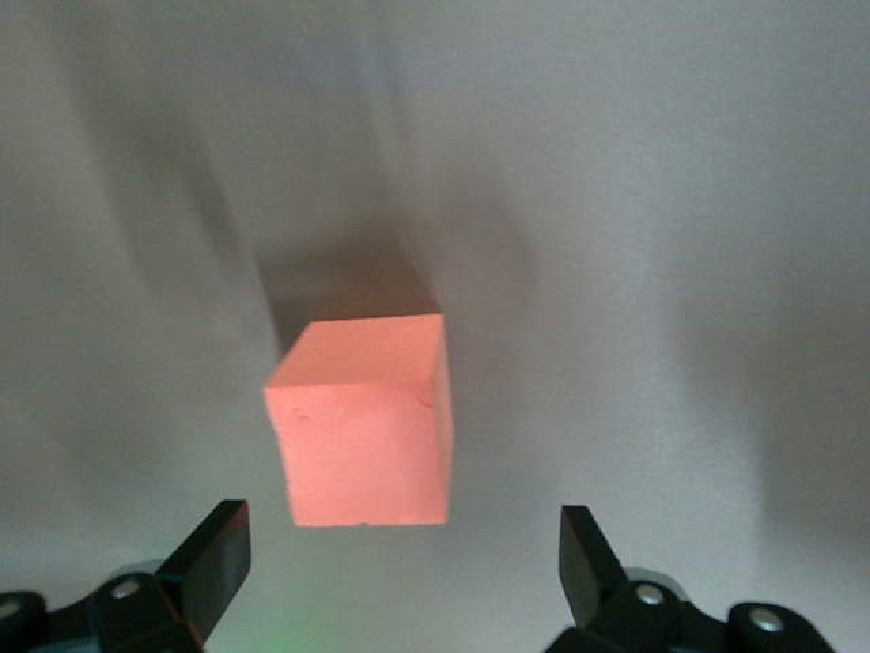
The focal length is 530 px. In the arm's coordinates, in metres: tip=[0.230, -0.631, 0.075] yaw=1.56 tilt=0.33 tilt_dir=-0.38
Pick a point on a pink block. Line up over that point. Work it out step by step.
Pink block: at (358, 395)
Spot straight below the gripper: (418, 479)
Gap right in the picture ≈ -0.019 m
Gap up in the picture ≈ 0.034 m
Picture right, in the arm's axes = (cos(yaw), sin(yaw)) = (cos(1.56), sin(1.56)) = (0.011, 1.000)
Picture up, in the arm's axes = (-sin(yaw), cos(yaw)) = (-1.000, 0.011)
Move = gap right · picture right + gap up · picture up = -0.019 · (0.011, 1.000) + 0.034 · (-1.000, 0.011) = (-0.034, -0.019) m
New position = tip + move = (0.230, -0.631) + (-0.034, -0.019) = (0.196, -0.650) m
Length of the move = √((-0.034)² + (-0.019)²) = 0.039 m
Lined up to begin with (within 0.02 m)? 0.039 ≥ 0.02, so no
